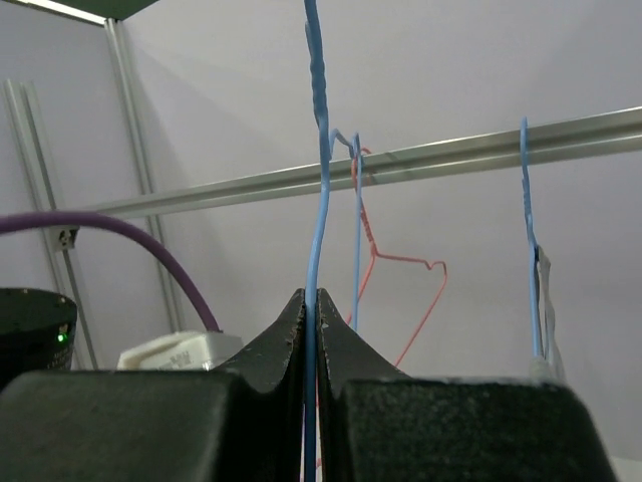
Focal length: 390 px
(1) I want to know how far pixel x=262, y=76 is from the camera.
Solution: 78.0 cm.
(2) Pick the farther one: pixel x=54, y=172 or pixel x=538, y=183.
Solution: Pixel x=54, y=172.
(3) Pick the nearer of pixel x=362, y=347 and pixel x=267, y=281.
Solution: Pixel x=362, y=347.
(4) Of pixel x=289, y=366 and pixel x=624, y=185, which has the smaller depth?
Solution: Pixel x=289, y=366.
(5) Between pixel x=362, y=347 and pixel x=54, y=172, how far is it?
Solution: 82.1 cm.
